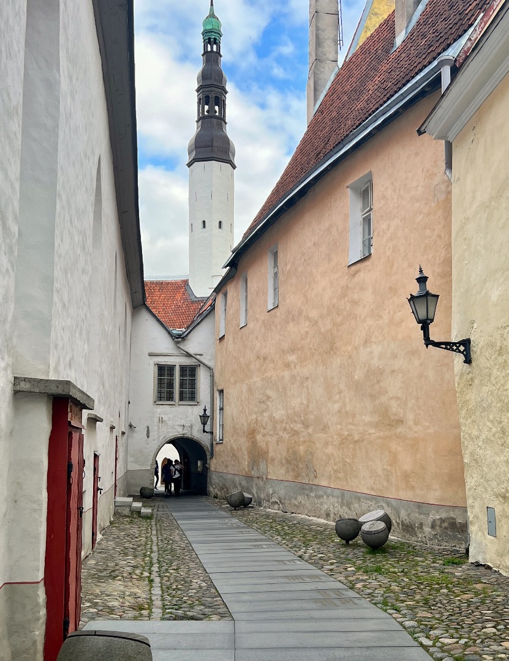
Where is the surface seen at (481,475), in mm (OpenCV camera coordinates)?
(2529, 1619, 8203)

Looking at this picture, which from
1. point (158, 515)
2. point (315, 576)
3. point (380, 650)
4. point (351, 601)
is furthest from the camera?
point (158, 515)

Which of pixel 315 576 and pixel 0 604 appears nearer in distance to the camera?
pixel 0 604

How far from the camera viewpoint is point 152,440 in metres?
28.0

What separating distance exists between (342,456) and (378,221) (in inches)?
169

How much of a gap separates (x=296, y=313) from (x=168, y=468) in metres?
16.3

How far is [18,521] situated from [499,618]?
12.8 ft

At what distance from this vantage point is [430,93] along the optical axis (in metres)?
10.8

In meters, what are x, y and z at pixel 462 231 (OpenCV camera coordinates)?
(2.52, -1.21, 8.95)

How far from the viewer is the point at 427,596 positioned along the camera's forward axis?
6965 millimetres

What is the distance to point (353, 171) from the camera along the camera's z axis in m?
13.5

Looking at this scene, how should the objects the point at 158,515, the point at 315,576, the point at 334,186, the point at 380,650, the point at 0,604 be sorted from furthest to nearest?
the point at 158,515, the point at 334,186, the point at 315,576, the point at 380,650, the point at 0,604

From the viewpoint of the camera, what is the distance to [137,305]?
2816 centimetres

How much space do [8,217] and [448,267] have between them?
7315 millimetres

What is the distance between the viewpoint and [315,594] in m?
7.39

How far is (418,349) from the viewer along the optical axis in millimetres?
10859

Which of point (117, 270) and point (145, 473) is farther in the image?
point (145, 473)

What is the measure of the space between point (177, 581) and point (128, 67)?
6.66m

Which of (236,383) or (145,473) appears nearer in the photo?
(236,383)

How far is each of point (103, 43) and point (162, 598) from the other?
21.8 feet

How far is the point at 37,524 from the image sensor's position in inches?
186

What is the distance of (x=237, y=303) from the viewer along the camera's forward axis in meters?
22.9

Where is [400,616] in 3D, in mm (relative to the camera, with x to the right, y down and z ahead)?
(1247, 2450, 6309)
